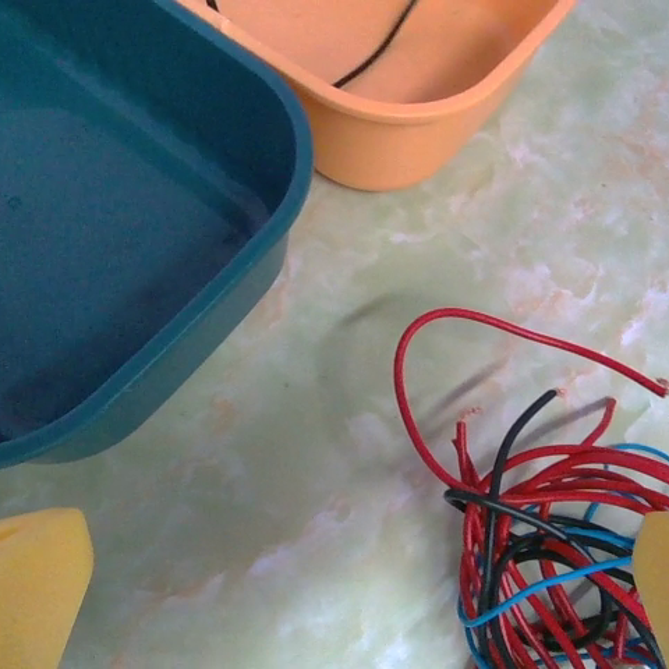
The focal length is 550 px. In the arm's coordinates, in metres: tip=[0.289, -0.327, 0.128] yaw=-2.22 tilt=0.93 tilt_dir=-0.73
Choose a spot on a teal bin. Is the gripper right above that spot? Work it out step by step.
Teal bin: at (112, 160)
Going straight down, the gripper lands at: (332, 540)
Offset right in the image ≈ -0.103 m
Offset up in the image ≈ 0.155 m
Image right, in the arm's axes = (cos(yaw), sin(yaw)) = (cos(-2.22), sin(-2.22)) = (-0.605, -0.797)
Image up, in the arm's axes = (-sin(yaw), cos(yaw)) = (0.797, -0.605)
Move = offset right · image right + offset up · image up = -0.103 · (-0.605, -0.797) + 0.155 · (0.797, -0.605) = (0.186, -0.012) m
Target = tip + move = (0.289, -0.327) + (0.186, -0.012) = (0.475, -0.339) m
Distance to move = √(0.186² + (-0.012)²) = 0.186 m
Lined up (within 0.02 m)? 0.186 ≥ 0.02, so no
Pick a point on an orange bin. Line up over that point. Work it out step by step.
Orange bin: at (388, 128)
Going straight down, the gripper lands at: (332, 540)
Offset right in the image ≈ 0.012 m
Offset up in the image ≈ 0.132 m
Image right, in the arm's axes = (cos(yaw), sin(yaw)) = (cos(-2.22), sin(-2.22)) = (-0.605, -0.797)
Image up, in the arm's axes = (-sin(yaw), cos(yaw)) = (0.797, -0.605)
Move = offset right · image right + offset up · image up = 0.012 · (-0.605, -0.797) + 0.132 · (0.797, -0.605) = (0.098, -0.089) m
Target = tip + move = (0.289, -0.327) + (0.098, -0.089) = (0.387, -0.416) m
Distance to move = √(0.098² + (-0.089)²) = 0.132 m
Lined up before moving (within 0.02 m)? 0.132 ≥ 0.02, so no
